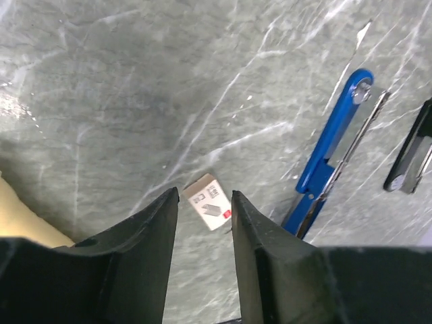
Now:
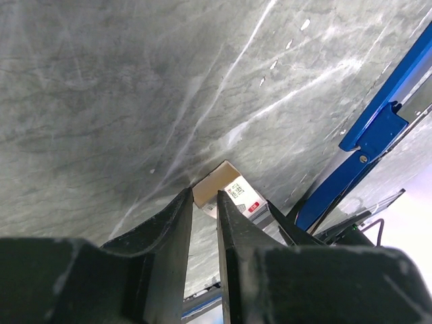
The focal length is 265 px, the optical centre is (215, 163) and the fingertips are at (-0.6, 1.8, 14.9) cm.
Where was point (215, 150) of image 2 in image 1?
[202, 163]
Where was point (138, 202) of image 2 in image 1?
[152, 188]
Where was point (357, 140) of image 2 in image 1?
[307, 184]
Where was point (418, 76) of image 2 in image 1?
[337, 141]
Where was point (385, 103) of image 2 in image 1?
[319, 157]
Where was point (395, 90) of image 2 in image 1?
[326, 149]
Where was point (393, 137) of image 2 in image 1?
[327, 179]
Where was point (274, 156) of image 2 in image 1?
[242, 182]
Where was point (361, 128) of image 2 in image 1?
[307, 174]
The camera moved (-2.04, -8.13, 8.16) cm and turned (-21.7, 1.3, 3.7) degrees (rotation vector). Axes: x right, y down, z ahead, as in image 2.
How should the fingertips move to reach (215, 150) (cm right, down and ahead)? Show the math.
Match in image 1: (202, 163)
Lens distortion: small
Corrected for the turn = (202, 163) rotated by (21.7, -1.3, -3.7) degrees = (191, 59)
Shift in y = 59 - 150 = -91 px
Pixels from centre = 59 - 163 = -104 px
Depth = (focal length * move down - pixels from centre * move ahead) / shift = (265 * (-8.13) - (-104) * 8.16) / (-91) = (-2154.45 - (-848.64)) / (-91) = -1305.81 / (-91) = 14.3 cm
Right of the camera = (x - centre x) * depth / focal length = (215 - 215) * 14.3 / 265 = 0.0 cm
Down from the camera = (y - centre y) * depth / focal length = (150 - 163) * 14.3 / 265 = -0.7 cm
Offset = (right, down, depth) - fingertips = (0.0, -0.7, 14.3) - (-0.6, 1.8, 14.9) = (0.6, -2.5, -0.6) cm
Between the fingers? no
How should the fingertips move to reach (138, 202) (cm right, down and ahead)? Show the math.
Match in image 1: (152, 188)
Lens distortion: small
Corrected for the turn = (152, 188) rotated by (21.7, -1.3, -3.7) degrees = (142, 90)
Shift in y = 90 - 202 = -112 px
Pixels from centre = 90 - 163 = -73 px
Depth = (focal length * move down - pixels from centre * move ahead) / shift = (265 * (-8.13) - (-73) * 8.16) / (-112) = (-2154.45 - (-595.68)) / (-112) = -1558.77 / (-112) = 13.9 cm
Right of the camera = (x - centre x) * depth / focal length = (138 - 215) * 13.9 / 265 = -4.0 cm
Down from the camera = (y - centre y) * depth / focal length = (202 - 163) * 13.9 / 265 = 2.0 cm
Offset = (right, down, depth) - fingertips = (-4.0, 2.0, 13.9) - (-0.6, 1.8, 14.9) = (-3.4, 0.2, -1.0) cm
Between the fingers? maybe
